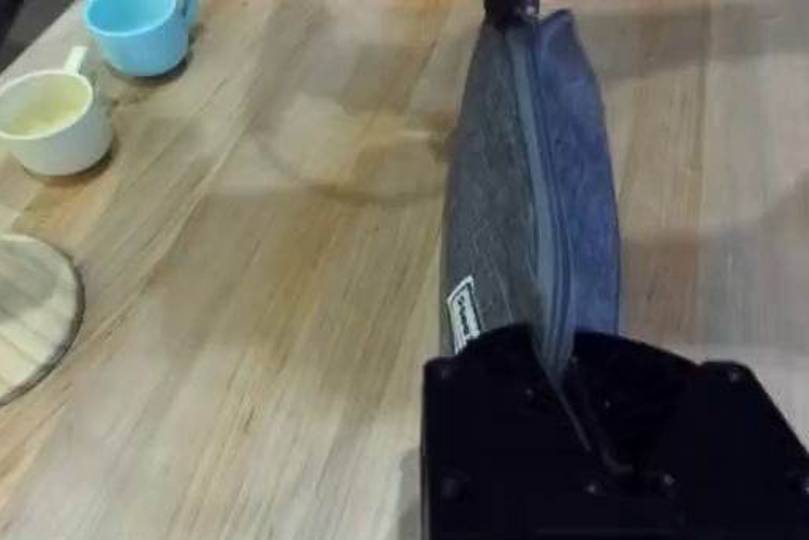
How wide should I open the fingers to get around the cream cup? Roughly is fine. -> 5 centimetres
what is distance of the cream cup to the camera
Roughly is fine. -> 33 centimetres
